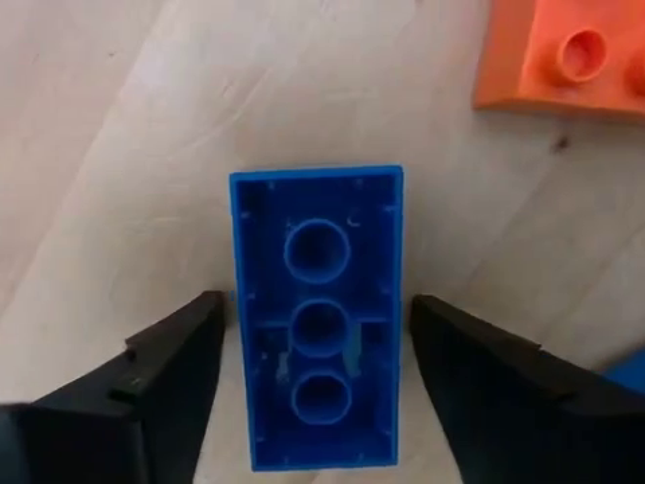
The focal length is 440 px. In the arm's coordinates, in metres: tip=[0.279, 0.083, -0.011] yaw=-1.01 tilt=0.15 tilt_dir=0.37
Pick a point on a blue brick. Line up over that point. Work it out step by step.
Blue brick: pixel (316, 316)
Going straight down, the gripper lands at: (320, 321)
Offset right in the image ≈ -0.002 m
Offset up in the image ≈ 0.006 m
Image right, in the arm's axes = (cos(yaw), sin(yaw)) = (cos(-1.01), sin(-1.01)) = (0.532, -0.847)
Image up, in the arm's axes = (-sin(yaw), cos(yaw)) = (0.847, 0.532)
Move = offset right × image right + offset up × image up = -0.002 × (0.532, -0.847) + 0.006 × (0.847, 0.532) = (0.004, 0.005) m
New position = tip + move = (0.279, 0.083) + (0.004, 0.005) = (0.283, 0.088) m
Distance to move = √(0.004² + 0.005²) = 0.006 m
Lined up to begin with (within 0.02 m)? 0.006 < 0.02, so yes
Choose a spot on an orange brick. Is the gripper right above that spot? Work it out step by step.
Orange brick: pixel (613, 54)
Going straight down, the gripper lands at: (320, 321)
Offset right in the image ≈ 0.048 m
Offset up in the image ≈ 0.058 m
Image right, in the arm's axes = (cos(yaw), sin(yaw)) = (cos(-1.01), sin(-1.01)) = (0.532, -0.847)
Image up, in the arm's axes = (-sin(yaw), cos(yaw)) = (0.847, 0.532)
Move = offset right × image right + offset up × image up = 0.048 × (0.532, -0.847) + 0.058 × (0.847, 0.532) = (0.075, -0.010) m
New position = tip + move = (0.279, 0.083) + (0.075, -0.010) = (0.354, 0.073) m
Distance to move = √(0.075² + (-0.010)²) = 0.076 m
Lined up (within 0.02 m)? 0.076 ≥ 0.02, so no
